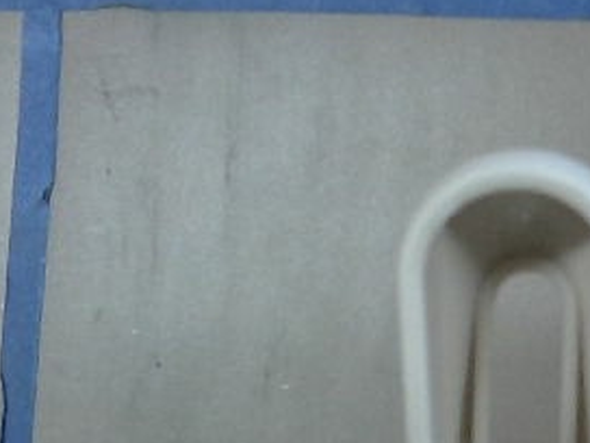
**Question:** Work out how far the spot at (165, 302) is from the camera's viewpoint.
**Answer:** 24.5cm

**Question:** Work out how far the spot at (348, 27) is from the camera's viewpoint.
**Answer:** 24.1cm

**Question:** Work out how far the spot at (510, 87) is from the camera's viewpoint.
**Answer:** 22.9cm

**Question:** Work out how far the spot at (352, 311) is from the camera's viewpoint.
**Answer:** 23.3cm

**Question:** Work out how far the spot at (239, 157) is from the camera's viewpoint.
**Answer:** 24.5cm

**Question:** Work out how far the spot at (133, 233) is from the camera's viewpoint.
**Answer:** 25.0cm

